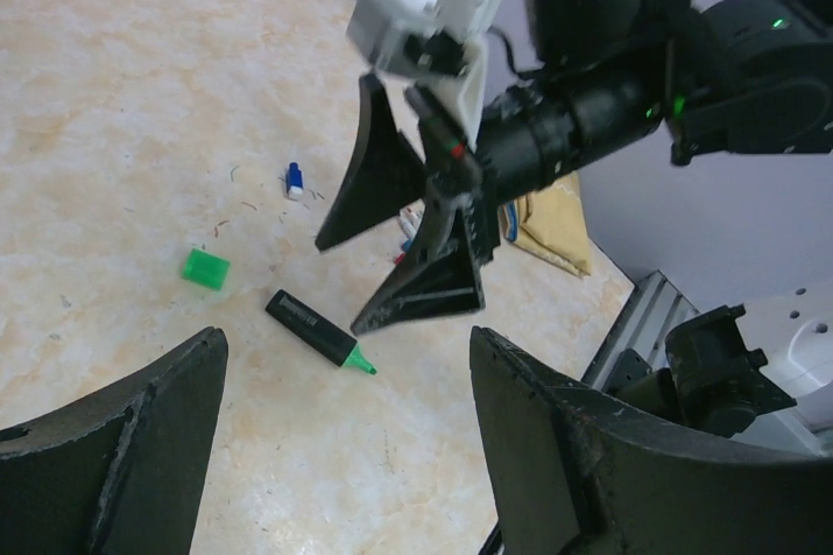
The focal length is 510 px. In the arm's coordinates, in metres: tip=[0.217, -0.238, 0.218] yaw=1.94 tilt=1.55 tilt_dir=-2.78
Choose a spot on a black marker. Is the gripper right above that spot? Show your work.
Black marker: at (305, 324)
Going straight down, the gripper lands at: (202, 509)
Gap right in the image ~ 0.051 m
Gap up in the image ~ 0.135 m
Image right, in the arm's axes = (cos(yaw), sin(yaw)) = (cos(1.94), sin(1.94)) = (-0.361, 0.933)
Image up, in the arm's axes = (-sin(yaw), cos(yaw)) = (-0.933, -0.361)
Move = gap right * image right + gap up * image up = 0.051 * (-0.361, 0.933) + 0.135 * (-0.933, -0.361) = (-0.144, -0.001) m
New position = tip + move = (0.217, -0.238) + (-0.144, -0.001) = (0.073, -0.239) m
Distance to move = sqrt((-0.144)**2 + (-0.001)**2) = 0.144 m
Lined up (within 0.02 m)? 0.144 >= 0.02, so no
